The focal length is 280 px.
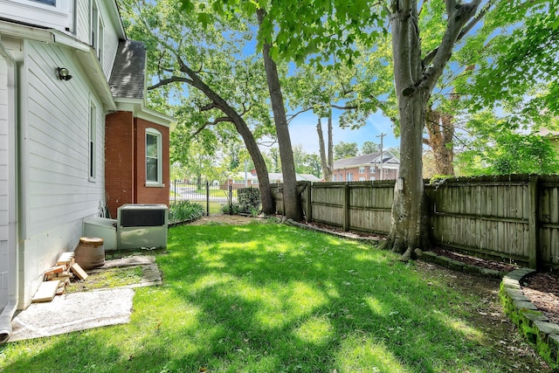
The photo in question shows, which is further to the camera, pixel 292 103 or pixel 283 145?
pixel 292 103

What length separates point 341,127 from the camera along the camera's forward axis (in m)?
18.9

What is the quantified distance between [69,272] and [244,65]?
45.3 ft

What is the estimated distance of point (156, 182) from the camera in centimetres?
970

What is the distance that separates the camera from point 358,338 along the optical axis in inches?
100

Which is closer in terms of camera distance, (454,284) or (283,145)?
(454,284)

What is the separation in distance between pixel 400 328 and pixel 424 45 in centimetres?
1265

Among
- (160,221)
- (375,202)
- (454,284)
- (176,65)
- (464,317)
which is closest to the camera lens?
(464,317)

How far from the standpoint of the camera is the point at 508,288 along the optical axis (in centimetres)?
337

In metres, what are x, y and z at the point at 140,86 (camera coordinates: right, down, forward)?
(-4.32, -3.09, 8.60)

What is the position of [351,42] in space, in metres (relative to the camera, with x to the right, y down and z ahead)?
(1.13, -2.25, 4.33)

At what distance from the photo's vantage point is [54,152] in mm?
4129

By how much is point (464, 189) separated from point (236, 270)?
14.8 ft

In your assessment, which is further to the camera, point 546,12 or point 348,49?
point 546,12

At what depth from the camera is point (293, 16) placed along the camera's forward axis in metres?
3.47

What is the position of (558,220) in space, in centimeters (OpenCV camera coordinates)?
(402, 49, 399)

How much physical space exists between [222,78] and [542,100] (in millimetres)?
13296

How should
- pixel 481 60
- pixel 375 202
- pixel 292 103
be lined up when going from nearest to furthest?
pixel 375 202 < pixel 481 60 < pixel 292 103

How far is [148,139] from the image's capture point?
379 inches

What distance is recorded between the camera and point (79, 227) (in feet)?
18.2

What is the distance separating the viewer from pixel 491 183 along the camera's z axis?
4.86 meters

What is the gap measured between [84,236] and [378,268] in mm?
5892

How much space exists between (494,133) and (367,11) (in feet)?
33.3
